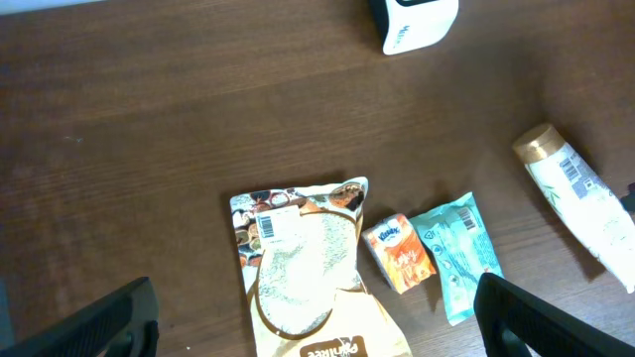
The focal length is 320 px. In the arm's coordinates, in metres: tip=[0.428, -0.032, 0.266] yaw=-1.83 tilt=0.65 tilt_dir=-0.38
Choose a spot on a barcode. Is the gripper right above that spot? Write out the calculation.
Barcode: pixel (568, 167)
Spot straight below the gripper: (294, 255)
Gap right in the image ~ 0.323 m
Gap up in the image ~ 0.105 m
Image right, in the arm's axes = (cos(yaw), sin(yaw)) = (cos(-1.83), sin(-1.83)) = (-0.256, -0.967)
Image up, in the arm's axes = (-sin(yaw), cos(yaw)) = (0.967, -0.256)
Move = gap right * image right + gap up * image up = 0.323 * (-0.256, -0.967) + 0.105 * (0.967, -0.256) = (0.019, -0.339) m
Target = tip + move = (0.428, -0.032) + (0.019, -0.339) = (0.447, -0.371) m
Distance to move = sqrt(0.019**2 + (-0.339)**2) = 0.340 m
Lined up (within 0.02 m)? 0.340 >= 0.02, so no
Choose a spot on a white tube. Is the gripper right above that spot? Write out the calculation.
White tube: pixel (585, 203)
Spot straight below the gripper: (294, 255)
Gap right in the image ~ 0.339 m
Gap up in the image ~ 0.062 m
Image right, in the arm's axes = (cos(yaw), sin(yaw)) = (cos(-1.83), sin(-1.83)) = (-0.256, -0.967)
Image up, in the arm's axes = (-sin(yaw), cos(yaw)) = (0.967, -0.256)
Move = gap right * image right + gap up * image up = 0.339 * (-0.256, -0.967) + 0.062 * (0.967, -0.256) = (-0.027, -0.344) m
Target = tip + move = (0.428, -0.032) + (-0.027, -0.344) = (0.401, -0.376) m
Distance to move = sqrt((-0.027)**2 + (-0.344)**2) = 0.345 m
Lined up (within 0.02 m)? 0.345 >= 0.02, so no
